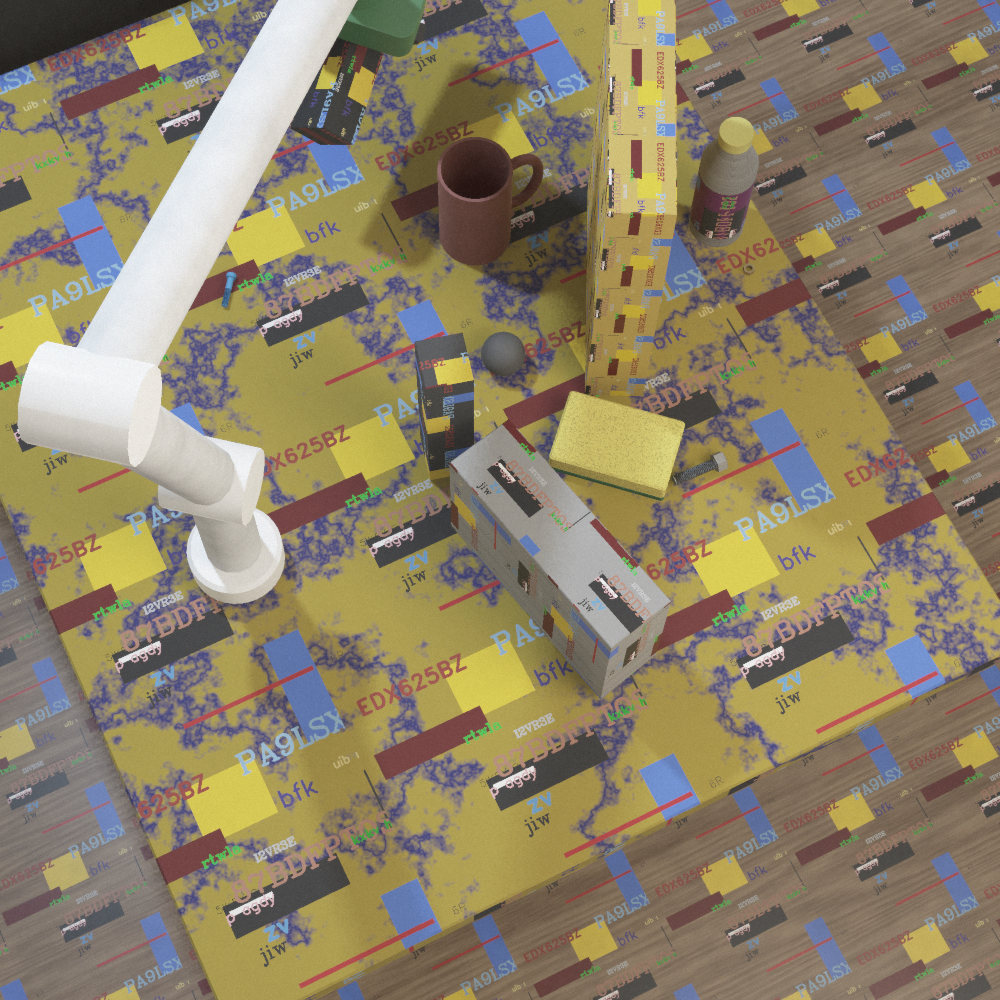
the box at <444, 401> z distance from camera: 5.3 feet.
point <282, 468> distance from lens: 5.8 feet.
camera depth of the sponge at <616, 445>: 5.7 feet.
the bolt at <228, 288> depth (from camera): 5.9 feet.
